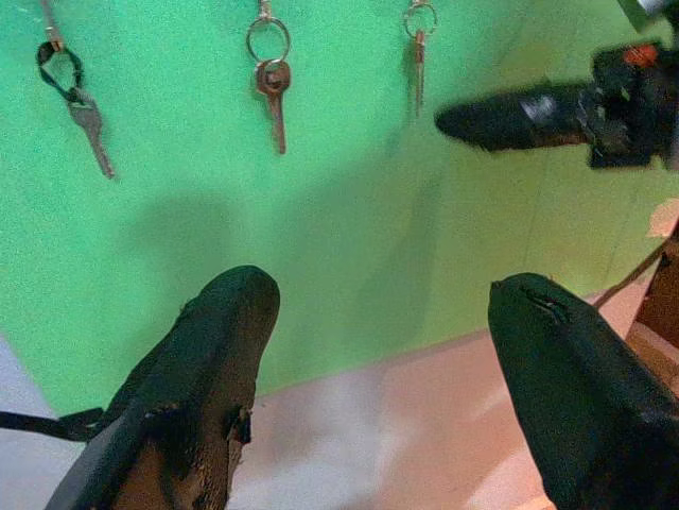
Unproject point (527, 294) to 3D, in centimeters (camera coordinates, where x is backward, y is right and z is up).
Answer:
(-8.8, 3.8, -0.8)

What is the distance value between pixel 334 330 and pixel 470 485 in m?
0.39

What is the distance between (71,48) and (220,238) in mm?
119

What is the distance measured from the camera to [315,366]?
35.2cm

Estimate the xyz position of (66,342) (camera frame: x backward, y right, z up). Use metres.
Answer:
(-0.263, -0.170, -0.052)

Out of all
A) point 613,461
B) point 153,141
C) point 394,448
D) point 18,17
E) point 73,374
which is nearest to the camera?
point 613,461

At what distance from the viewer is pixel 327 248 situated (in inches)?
11.69

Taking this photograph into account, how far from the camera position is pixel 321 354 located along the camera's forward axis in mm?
347

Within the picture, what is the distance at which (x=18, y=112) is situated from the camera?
197 mm

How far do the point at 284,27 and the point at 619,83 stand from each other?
163 millimetres

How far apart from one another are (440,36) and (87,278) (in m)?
0.25

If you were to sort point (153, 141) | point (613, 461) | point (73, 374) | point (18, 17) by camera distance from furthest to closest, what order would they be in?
point (73, 374) → point (153, 141) → point (18, 17) → point (613, 461)

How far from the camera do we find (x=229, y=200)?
0.25 metres

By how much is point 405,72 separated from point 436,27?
3.0 cm

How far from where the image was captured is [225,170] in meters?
0.24

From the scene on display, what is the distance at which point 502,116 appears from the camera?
23.4 centimetres

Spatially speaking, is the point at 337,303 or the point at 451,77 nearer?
the point at 451,77

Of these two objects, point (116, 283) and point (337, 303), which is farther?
point (337, 303)

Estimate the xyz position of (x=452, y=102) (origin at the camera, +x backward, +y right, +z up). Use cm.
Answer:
(-27.3, 7.0, 9.9)

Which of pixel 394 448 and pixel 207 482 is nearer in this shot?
pixel 207 482

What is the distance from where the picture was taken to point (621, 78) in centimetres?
19.7

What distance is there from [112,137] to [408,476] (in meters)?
0.47

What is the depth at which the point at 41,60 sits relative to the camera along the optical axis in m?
0.18
